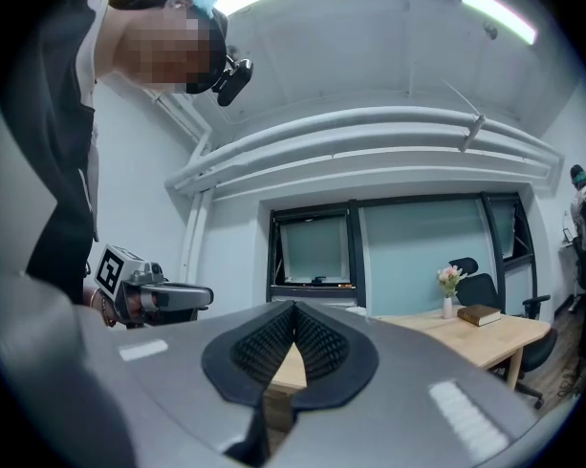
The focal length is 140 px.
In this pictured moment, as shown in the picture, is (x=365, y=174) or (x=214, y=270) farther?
(x=214, y=270)

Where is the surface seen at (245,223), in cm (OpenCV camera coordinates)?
(-50.1, -10.5, 146.7)

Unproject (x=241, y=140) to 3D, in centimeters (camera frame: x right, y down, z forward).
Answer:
(-41.7, -74.8, 100.4)

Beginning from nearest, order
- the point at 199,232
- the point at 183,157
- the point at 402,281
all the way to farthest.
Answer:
the point at 402,281, the point at 199,232, the point at 183,157

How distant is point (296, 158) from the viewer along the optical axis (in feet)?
3.679

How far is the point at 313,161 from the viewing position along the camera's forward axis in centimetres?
122.8

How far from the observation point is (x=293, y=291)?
142.2cm

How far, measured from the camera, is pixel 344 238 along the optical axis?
61.23 inches

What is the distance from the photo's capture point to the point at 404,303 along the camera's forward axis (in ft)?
3.555

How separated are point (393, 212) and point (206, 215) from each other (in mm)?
2061

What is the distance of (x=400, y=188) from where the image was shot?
1141 millimetres

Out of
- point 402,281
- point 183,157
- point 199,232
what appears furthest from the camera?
point 183,157

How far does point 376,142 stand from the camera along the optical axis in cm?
90.9

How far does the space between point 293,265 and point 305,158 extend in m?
1.209

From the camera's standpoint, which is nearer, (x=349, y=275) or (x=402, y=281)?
(x=402, y=281)

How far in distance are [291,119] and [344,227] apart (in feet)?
5.058

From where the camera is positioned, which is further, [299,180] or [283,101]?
[283,101]

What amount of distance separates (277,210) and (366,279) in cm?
123.5

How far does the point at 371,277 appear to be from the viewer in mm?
1267

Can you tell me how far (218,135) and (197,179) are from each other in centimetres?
108.3

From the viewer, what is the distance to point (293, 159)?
1.138 meters

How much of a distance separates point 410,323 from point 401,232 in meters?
0.921

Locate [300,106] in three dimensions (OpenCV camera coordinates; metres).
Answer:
(0.098, -1.749, 1.587)
